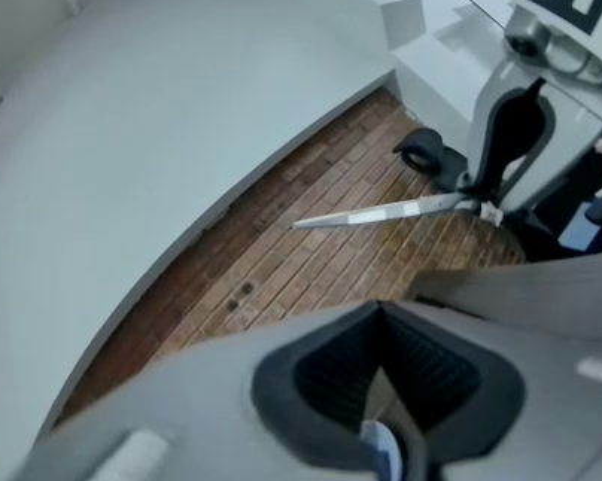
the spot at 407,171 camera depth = 847 mm
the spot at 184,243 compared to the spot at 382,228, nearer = the spot at 184,243
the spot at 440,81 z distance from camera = 702 mm
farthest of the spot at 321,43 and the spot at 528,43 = the spot at 321,43
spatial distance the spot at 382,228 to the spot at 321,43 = 854 mm
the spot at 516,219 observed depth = 111 mm
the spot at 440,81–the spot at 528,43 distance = 1012 mm
